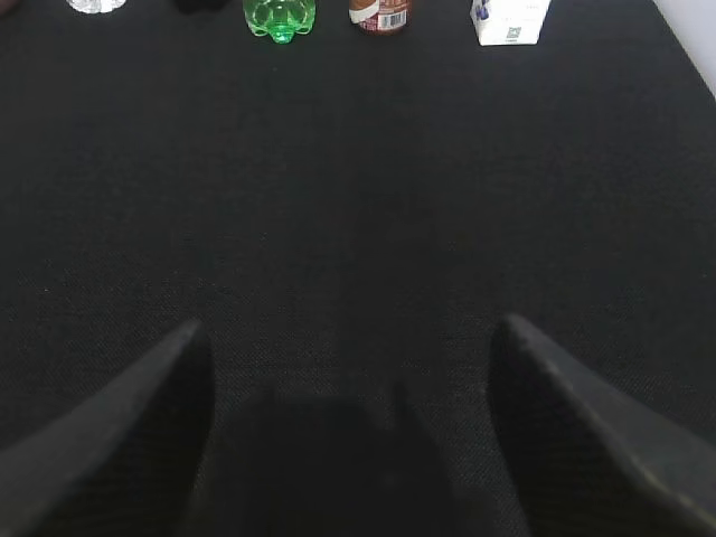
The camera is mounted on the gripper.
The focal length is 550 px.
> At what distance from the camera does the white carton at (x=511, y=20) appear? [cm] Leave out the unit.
40.6
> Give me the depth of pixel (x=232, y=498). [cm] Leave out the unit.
22.4
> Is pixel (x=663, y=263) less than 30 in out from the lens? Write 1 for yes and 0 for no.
1
